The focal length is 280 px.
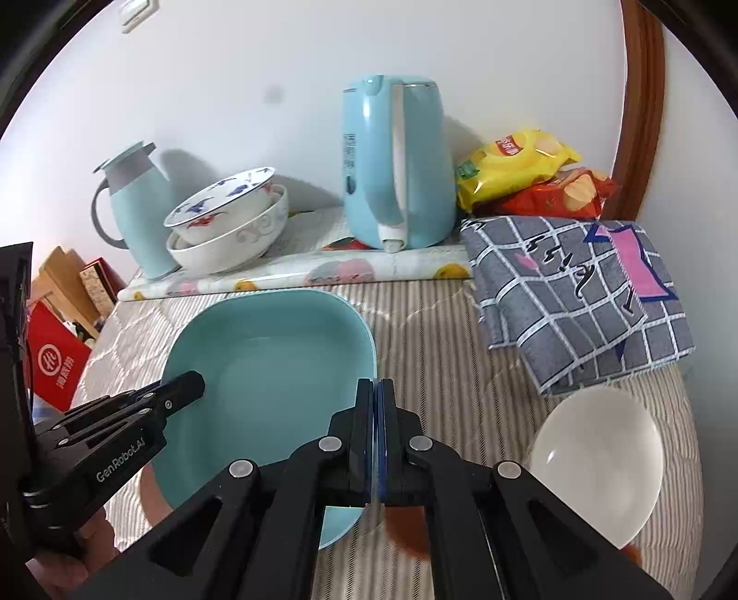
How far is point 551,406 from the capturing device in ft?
0.669

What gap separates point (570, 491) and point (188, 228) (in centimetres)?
48.2

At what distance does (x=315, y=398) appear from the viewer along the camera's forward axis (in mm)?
161

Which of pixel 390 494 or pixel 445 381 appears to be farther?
pixel 445 381

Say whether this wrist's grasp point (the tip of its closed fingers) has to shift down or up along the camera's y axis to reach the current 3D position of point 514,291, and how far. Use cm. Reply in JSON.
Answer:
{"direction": "up", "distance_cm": 5.4}

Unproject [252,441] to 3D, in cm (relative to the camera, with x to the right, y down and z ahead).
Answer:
(-7.5, 7.9, 15.2)

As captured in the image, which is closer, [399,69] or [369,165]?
[369,165]

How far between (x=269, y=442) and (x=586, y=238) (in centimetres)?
33.7

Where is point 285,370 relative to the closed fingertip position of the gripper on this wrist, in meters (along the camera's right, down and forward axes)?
(-0.058, 0.000, 0.045)

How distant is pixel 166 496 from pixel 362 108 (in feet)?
1.016

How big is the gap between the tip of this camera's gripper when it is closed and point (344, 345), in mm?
46

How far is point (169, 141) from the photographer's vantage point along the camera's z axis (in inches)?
13.54

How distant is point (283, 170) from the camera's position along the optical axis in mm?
415

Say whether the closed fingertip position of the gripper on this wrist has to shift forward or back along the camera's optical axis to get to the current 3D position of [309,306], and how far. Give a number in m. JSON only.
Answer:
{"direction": "forward", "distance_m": 0.042}

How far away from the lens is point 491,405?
0.712ft

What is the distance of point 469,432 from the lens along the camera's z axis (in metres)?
0.206

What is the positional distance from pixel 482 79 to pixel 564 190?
0.210 m

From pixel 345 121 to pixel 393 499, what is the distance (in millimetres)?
338

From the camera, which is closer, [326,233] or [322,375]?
[322,375]

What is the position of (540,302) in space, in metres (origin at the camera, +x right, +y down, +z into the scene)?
(0.135, -0.009, 0.203)

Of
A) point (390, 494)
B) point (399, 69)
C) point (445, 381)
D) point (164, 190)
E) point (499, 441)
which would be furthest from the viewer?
point (164, 190)

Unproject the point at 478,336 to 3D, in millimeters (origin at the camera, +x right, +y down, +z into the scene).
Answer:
(101, 23, 262)

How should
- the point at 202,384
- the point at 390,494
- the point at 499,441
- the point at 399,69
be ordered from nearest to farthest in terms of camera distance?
the point at 390,494 < the point at 202,384 < the point at 499,441 < the point at 399,69

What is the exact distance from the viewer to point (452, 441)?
20.2 centimetres

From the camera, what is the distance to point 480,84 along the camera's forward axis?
290mm

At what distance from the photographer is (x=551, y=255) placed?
24.2cm

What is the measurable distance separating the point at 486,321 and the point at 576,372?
0.102 m
